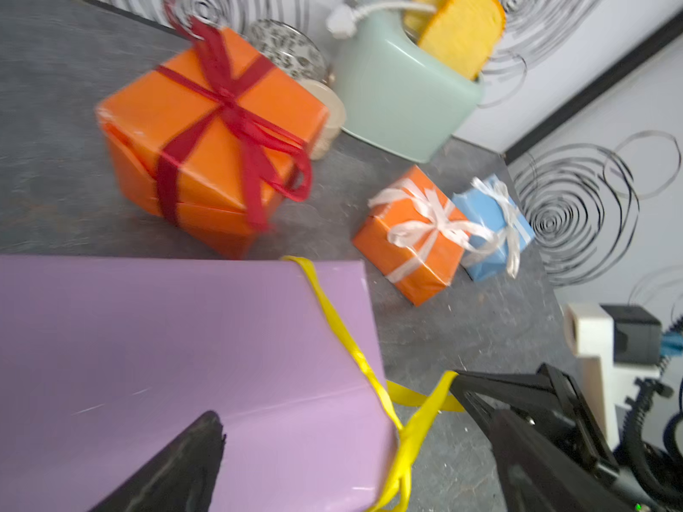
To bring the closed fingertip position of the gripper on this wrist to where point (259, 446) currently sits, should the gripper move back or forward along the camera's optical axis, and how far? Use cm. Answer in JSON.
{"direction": "forward", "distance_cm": 7.8}

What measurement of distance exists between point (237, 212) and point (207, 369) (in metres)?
0.130

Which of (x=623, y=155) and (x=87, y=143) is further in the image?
(x=623, y=155)

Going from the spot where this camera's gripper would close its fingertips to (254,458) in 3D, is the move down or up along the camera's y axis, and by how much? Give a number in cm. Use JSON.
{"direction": "down", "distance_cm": 6.0}

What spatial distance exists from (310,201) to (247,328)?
0.850 ft

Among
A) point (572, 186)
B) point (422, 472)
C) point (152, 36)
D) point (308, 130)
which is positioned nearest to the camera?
point (308, 130)

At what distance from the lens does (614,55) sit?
0.563 metres

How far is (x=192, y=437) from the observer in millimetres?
81

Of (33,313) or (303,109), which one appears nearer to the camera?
(33,313)

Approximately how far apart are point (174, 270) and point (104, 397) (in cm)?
7.2

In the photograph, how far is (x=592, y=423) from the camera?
0.655 ft

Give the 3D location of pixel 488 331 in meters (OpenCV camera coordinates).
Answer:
(0.255, 0.123, 0.482)

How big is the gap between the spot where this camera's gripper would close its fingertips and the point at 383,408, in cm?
13.1

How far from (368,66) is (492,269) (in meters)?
0.355

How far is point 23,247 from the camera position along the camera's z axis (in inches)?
10.57

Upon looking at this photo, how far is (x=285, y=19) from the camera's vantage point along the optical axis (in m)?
0.473

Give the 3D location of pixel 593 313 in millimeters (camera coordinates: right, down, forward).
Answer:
(177, 38, 192)

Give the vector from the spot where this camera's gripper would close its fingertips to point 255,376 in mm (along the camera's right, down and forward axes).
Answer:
(-59, 21, 91)

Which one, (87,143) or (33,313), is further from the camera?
(87,143)

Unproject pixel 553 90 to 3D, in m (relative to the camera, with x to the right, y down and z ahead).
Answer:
(0.478, -0.349, 0.624)

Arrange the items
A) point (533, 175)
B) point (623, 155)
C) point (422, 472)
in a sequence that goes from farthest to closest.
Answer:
point (533, 175) → point (623, 155) → point (422, 472)

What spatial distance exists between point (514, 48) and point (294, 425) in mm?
696

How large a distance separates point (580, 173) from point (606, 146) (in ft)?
0.215

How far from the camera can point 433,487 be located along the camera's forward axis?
341mm

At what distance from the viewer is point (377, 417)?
20.6 cm

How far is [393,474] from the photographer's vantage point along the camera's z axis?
189mm

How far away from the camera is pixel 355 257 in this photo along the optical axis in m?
0.420
